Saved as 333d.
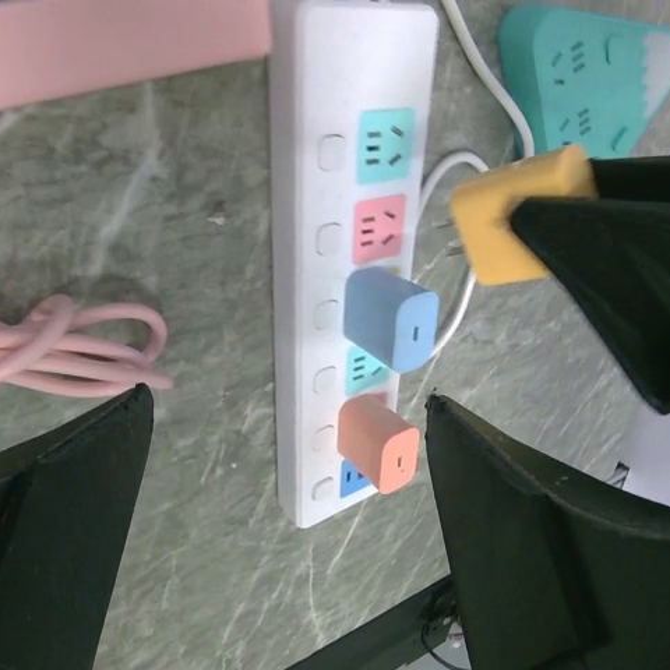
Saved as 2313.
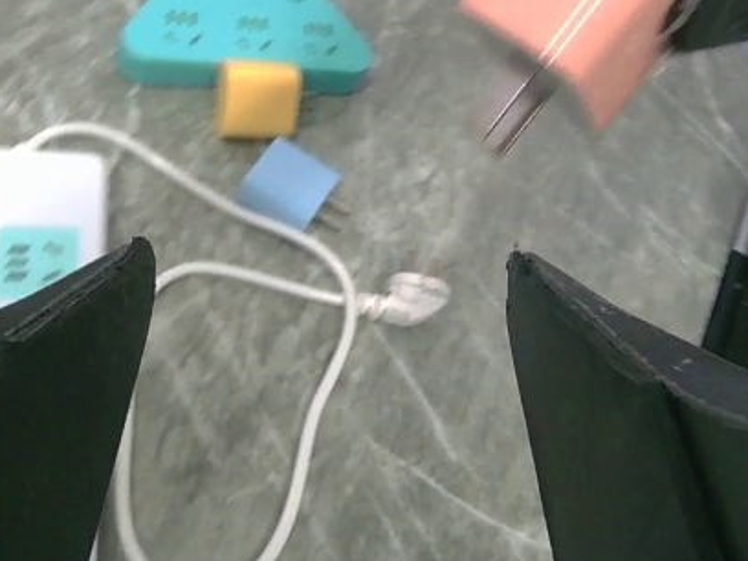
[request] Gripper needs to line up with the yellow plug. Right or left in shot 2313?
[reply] left
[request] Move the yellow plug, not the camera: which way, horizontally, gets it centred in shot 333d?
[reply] left
